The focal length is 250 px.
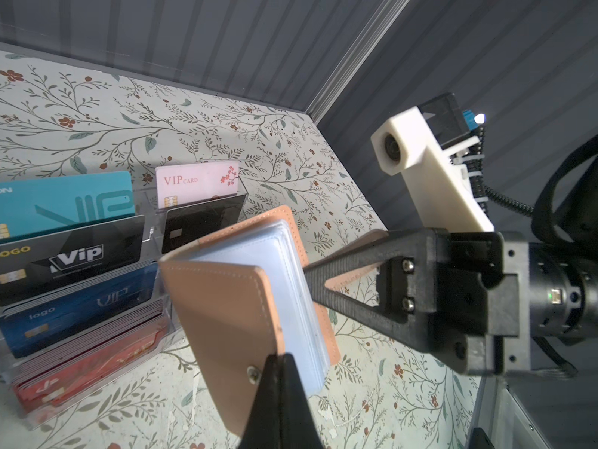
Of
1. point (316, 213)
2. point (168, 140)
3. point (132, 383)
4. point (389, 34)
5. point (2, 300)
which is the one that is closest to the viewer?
point (2, 300)

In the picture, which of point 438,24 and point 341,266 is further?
point 438,24

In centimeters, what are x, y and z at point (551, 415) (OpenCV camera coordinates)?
(51.3, 36.5, 55.9)

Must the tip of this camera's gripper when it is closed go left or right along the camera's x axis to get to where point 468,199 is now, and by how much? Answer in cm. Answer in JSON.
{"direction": "right", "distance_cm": 10.9}

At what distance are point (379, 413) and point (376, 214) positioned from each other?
1.353 ft

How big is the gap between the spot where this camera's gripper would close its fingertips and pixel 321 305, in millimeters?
71

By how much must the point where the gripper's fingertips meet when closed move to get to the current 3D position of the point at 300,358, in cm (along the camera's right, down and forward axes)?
(0.9, 0.7, 2.5)

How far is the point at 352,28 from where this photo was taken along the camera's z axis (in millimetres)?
623

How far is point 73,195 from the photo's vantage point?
15.5 cm

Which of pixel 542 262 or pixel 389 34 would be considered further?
pixel 389 34

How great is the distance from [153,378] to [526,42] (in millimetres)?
751

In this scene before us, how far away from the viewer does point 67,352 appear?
0.149m

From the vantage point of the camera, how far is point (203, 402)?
8.91 inches

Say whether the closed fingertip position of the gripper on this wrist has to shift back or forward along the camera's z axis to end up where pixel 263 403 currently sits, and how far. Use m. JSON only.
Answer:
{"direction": "back", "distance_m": 0.024}

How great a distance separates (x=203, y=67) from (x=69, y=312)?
1.596 ft

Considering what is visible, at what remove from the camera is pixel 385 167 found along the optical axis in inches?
7.47

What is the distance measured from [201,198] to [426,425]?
16.91 inches

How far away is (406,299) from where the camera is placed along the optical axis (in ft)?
0.504

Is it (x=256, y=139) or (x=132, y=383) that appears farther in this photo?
(x=256, y=139)

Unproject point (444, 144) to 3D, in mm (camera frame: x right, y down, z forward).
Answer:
(88, -45, 162)

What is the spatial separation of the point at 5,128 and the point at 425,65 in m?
0.734

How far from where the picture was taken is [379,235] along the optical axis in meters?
0.173

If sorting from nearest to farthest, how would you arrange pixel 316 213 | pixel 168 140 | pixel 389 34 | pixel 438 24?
1. pixel 168 140
2. pixel 316 213
3. pixel 438 24
4. pixel 389 34

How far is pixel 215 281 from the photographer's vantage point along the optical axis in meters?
0.096

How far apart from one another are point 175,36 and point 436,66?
1.783 feet

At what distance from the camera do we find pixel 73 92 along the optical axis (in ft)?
1.011

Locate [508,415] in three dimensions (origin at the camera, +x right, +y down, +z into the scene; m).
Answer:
(0.408, 0.349, 0.529)
